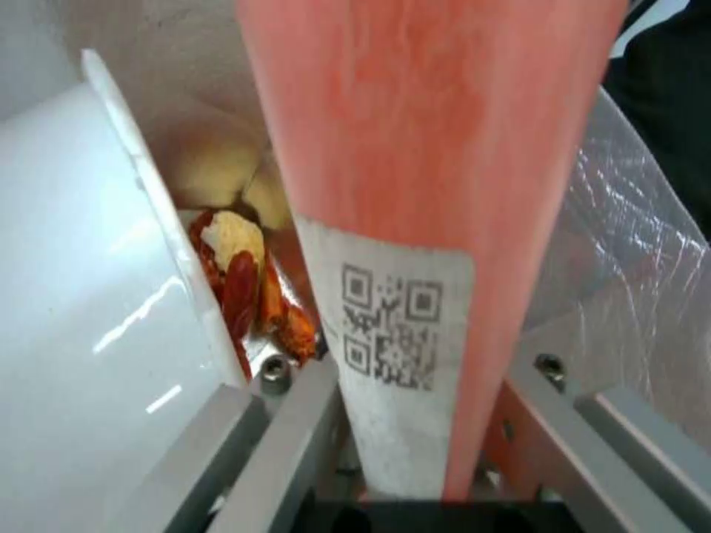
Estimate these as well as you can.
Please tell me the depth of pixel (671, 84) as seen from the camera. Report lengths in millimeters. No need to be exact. 520
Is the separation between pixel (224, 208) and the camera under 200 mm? No
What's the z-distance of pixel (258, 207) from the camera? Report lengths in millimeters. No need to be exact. 364
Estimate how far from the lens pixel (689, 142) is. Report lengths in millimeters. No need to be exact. 508
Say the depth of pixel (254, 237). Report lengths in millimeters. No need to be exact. 349
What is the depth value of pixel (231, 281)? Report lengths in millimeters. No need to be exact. 324
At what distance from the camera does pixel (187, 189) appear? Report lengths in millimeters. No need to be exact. 321
